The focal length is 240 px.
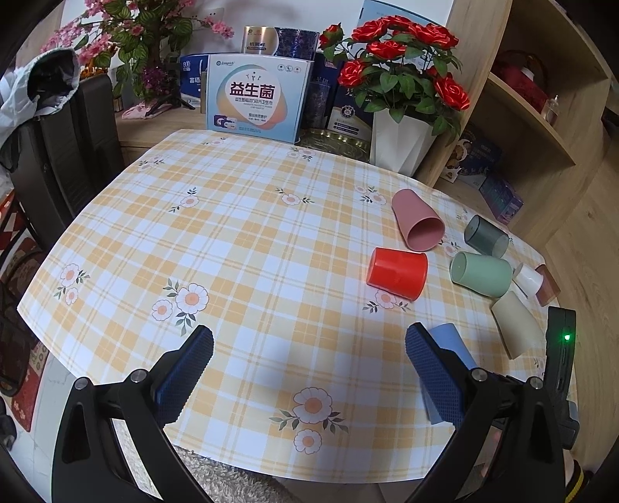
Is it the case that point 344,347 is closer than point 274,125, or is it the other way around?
point 344,347

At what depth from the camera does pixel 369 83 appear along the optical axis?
368 millimetres

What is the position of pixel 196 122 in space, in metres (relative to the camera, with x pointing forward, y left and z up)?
(0.622, 0.361, 0.436)

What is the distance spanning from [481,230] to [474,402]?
1.536 ft

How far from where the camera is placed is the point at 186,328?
0.223 metres

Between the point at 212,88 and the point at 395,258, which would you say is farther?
the point at 212,88

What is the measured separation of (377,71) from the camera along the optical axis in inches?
13.06

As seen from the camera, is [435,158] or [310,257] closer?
[310,257]

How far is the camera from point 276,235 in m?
0.334

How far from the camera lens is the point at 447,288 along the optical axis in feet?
1.105

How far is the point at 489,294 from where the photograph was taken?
0.319m

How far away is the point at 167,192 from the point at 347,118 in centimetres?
60.2

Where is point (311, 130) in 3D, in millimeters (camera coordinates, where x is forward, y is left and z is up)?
(679, -11, 398)

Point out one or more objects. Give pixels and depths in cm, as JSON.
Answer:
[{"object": "blue cup", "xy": [451, 341], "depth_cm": 21.7}]

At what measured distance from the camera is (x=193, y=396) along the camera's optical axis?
0.595 feet

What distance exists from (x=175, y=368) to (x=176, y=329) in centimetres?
17.7

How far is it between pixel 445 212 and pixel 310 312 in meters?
0.422

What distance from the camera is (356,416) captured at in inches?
7.86
